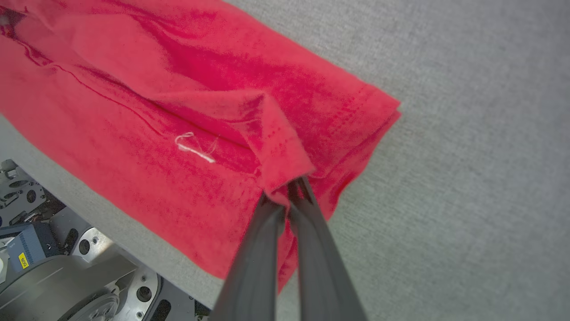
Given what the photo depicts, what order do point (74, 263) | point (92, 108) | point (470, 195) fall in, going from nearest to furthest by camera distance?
point (470, 195) → point (92, 108) → point (74, 263)

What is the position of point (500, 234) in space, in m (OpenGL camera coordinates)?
(0.120, -0.042, -0.115)

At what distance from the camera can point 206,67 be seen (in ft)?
0.45

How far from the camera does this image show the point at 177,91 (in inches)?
5.21

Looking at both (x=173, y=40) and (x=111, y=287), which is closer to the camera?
(x=173, y=40)

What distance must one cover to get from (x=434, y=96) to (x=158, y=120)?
0.17m

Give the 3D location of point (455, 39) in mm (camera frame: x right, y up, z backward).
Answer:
(96, 66, -117)

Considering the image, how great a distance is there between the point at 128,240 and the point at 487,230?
0.24 m

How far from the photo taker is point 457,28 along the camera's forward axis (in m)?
0.12

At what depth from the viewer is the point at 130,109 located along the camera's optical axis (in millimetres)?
142

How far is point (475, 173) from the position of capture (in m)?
0.12

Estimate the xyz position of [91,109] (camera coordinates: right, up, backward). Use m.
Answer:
(-0.135, 0.035, -0.149)

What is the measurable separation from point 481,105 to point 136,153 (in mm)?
212

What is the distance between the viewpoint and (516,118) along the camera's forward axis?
0.374ft

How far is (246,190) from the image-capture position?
132 mm

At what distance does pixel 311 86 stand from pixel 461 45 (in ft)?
0.28

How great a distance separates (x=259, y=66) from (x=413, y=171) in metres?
0.11

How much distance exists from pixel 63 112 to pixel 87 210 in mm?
77

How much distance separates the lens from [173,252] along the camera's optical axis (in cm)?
15.4

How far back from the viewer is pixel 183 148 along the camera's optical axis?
0.14 m

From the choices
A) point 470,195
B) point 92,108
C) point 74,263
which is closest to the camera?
point 470,195

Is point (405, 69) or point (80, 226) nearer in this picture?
point (405, 69)

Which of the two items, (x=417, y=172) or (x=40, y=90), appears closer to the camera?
(x=417, y=172)
